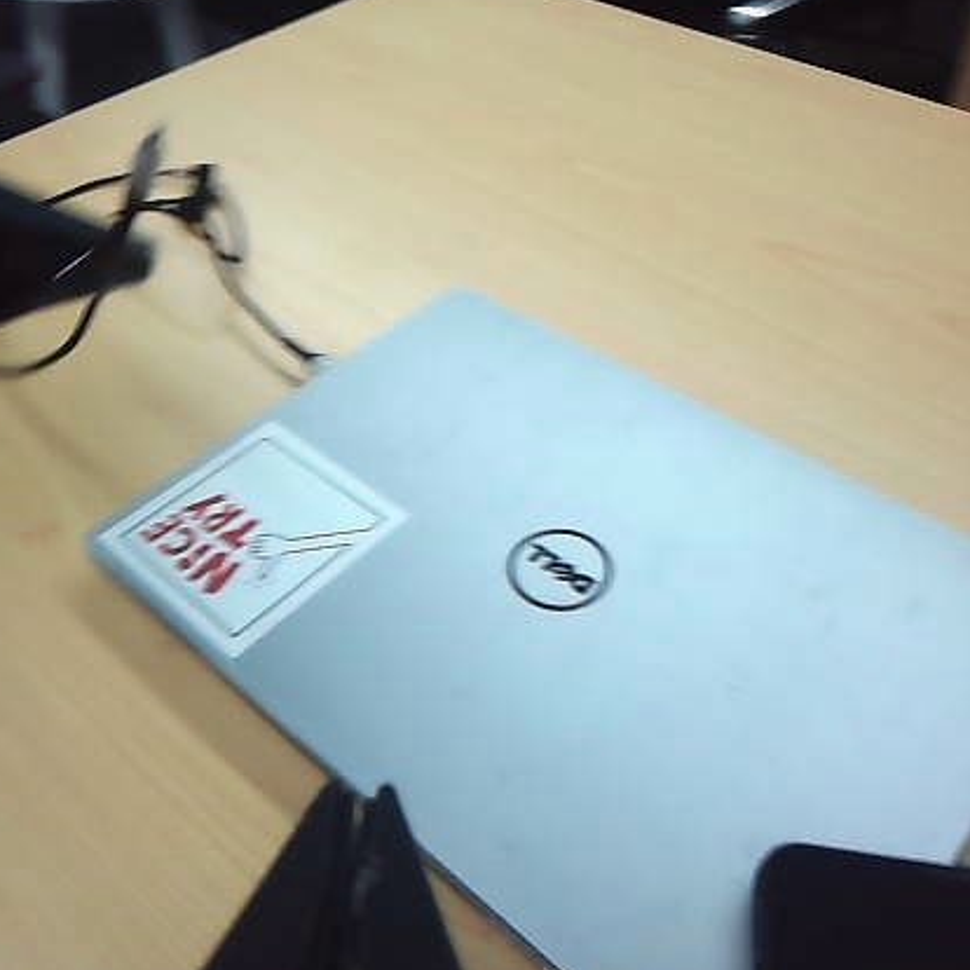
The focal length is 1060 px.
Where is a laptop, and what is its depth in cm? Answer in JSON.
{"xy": [633, 647], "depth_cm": 38.4}
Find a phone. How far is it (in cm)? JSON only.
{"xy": [837, 917], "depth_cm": 30.1}
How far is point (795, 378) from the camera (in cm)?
51.9
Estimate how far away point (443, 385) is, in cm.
49.4
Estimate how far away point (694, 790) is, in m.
0.343
